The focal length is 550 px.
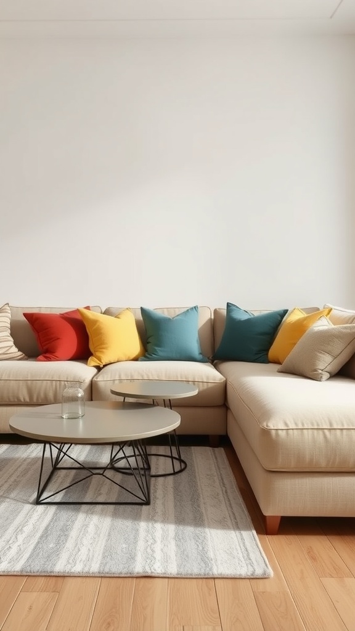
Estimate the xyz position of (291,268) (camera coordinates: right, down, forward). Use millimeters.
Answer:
(945, -387, 4547)

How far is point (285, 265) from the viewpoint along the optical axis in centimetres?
455

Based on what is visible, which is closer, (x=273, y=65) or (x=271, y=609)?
(x=271, y=609)

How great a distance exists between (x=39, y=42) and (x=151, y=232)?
5.94 feet

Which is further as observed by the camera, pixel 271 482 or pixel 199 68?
pixel 199 68

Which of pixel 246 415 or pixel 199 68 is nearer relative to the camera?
pixel 246 415

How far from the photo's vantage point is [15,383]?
134 inches

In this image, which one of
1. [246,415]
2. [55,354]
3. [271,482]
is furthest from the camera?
[55,354]

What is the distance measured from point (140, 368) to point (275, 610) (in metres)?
2.00

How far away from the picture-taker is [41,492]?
2514mm

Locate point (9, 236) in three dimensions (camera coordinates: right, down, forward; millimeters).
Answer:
(-1385, -648, 4512)

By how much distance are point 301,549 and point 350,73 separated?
390 cm

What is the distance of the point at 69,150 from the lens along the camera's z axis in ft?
14.8

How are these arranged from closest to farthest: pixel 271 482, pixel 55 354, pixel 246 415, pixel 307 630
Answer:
pixel 307 630 < pixel 271 482 < pixel 246 415 < pixel 55 354

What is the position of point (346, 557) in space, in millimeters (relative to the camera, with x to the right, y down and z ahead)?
(632, 907, 2051)

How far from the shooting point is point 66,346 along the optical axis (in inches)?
155

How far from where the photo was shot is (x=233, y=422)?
3.13 m

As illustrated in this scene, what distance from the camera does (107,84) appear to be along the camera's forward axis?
178 inches

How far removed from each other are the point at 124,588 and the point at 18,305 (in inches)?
121

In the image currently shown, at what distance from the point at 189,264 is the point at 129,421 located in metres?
2.31

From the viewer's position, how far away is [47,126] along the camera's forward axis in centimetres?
452

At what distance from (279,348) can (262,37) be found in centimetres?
261

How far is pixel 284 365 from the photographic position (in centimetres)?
333
